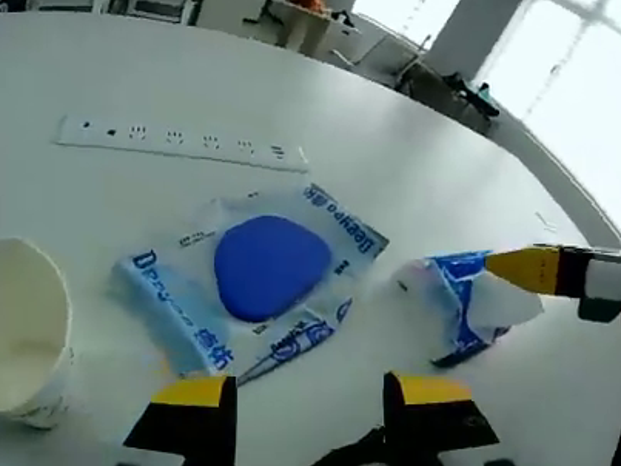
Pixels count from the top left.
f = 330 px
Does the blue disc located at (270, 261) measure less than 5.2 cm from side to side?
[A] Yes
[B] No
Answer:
B
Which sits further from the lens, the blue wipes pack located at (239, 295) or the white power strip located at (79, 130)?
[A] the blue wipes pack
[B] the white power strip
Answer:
B
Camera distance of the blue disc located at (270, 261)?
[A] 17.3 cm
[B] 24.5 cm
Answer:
B
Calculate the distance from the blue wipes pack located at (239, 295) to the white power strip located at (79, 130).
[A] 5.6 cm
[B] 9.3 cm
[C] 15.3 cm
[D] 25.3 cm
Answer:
D
